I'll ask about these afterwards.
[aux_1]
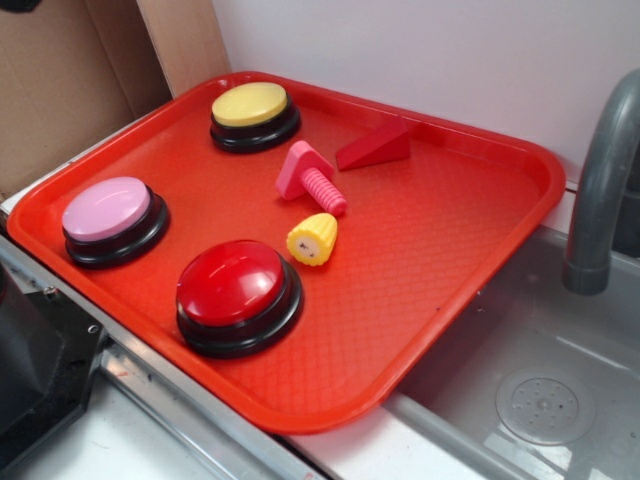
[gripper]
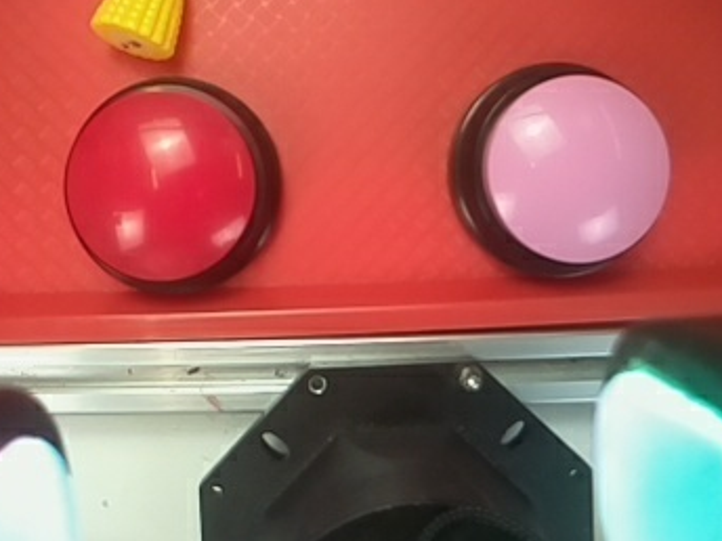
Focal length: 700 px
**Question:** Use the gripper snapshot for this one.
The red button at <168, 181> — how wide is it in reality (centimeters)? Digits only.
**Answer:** 8.1

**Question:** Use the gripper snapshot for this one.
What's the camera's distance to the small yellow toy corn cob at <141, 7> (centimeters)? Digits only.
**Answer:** 26.6

